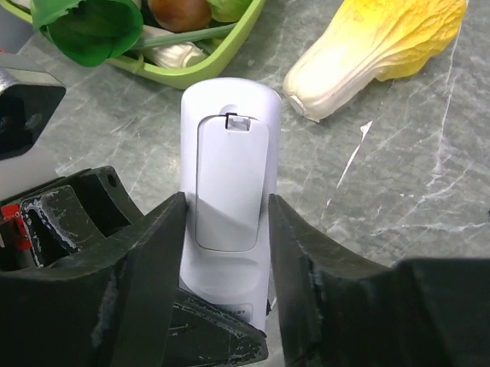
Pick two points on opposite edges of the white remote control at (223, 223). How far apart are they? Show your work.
Physical size: about 10.4 cm
Opposite edges: (218, 305), (233, 78)
Size in the image = sqrt((233 - 218)^2 + (305 - 78)^2) = 227 px
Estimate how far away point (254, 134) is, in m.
0.14
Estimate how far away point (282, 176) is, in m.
0.41
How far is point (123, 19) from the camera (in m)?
0.37
